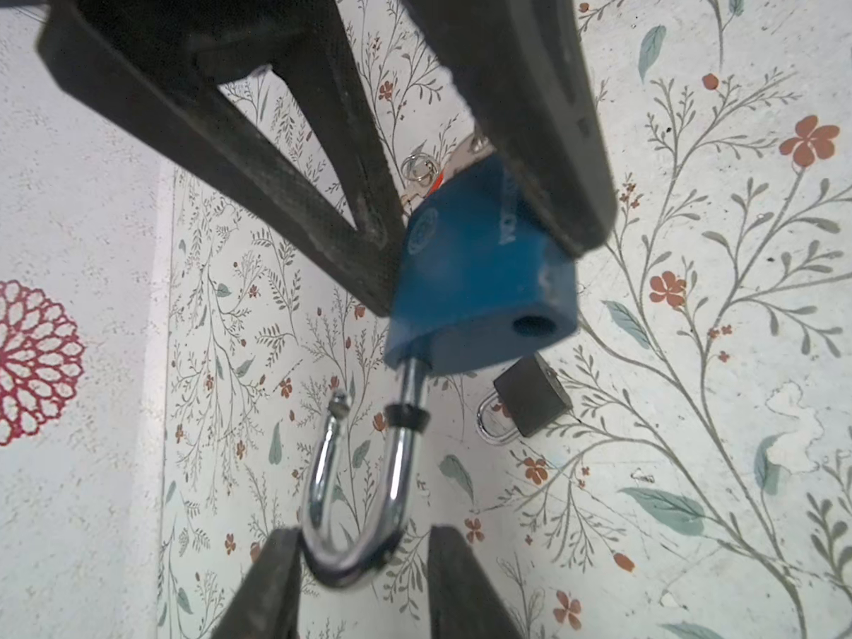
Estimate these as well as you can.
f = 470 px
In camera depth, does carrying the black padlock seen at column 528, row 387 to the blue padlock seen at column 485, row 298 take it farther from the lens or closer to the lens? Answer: Closer
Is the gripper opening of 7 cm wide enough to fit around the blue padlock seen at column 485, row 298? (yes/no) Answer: Yes
